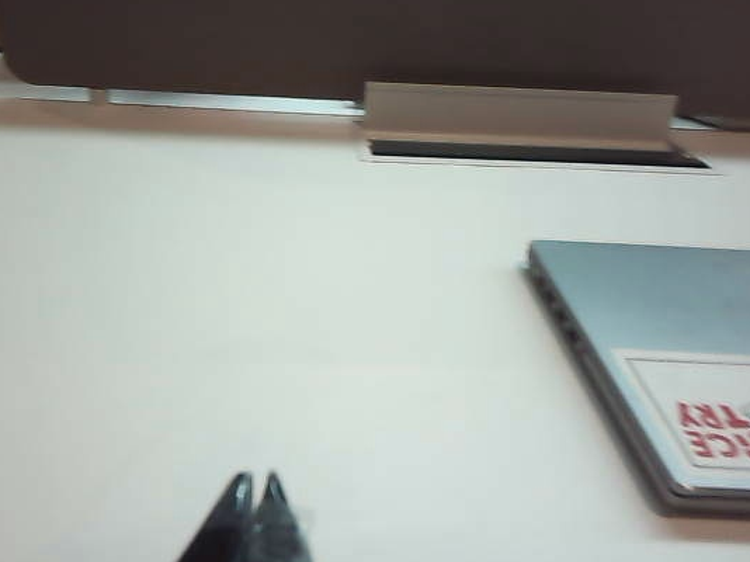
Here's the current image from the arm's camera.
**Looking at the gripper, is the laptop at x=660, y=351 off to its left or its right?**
right

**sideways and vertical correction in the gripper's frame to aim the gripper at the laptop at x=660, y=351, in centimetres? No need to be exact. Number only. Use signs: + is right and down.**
20, 15

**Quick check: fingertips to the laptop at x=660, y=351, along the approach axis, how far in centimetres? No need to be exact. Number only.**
22

